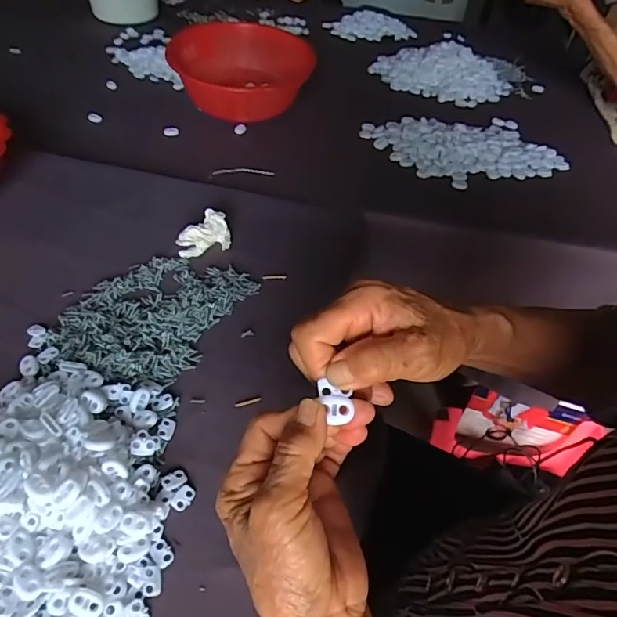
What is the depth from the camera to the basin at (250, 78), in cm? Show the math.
Edges: (166, 61), (315, 61)
Real span across the line of sight ≈ 24.4 cm
Apparent span = 315 - 166 = 149 px
Focal length ≈ 480 px
Distance = focal length · real span / apparent span = 480 · 24.4 / 149 = 78.6 cm
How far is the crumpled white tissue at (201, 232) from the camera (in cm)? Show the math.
Edges: (175, 242), (229, 229)
Real span across the line of sight ≈ 6.3 cm
Apparent span = √((229 - 175)² + (242 - 229)²) = 56 px
Distance = focal length · real span / apparent span = 480 · 6.3 / 56 = 54.0 cm
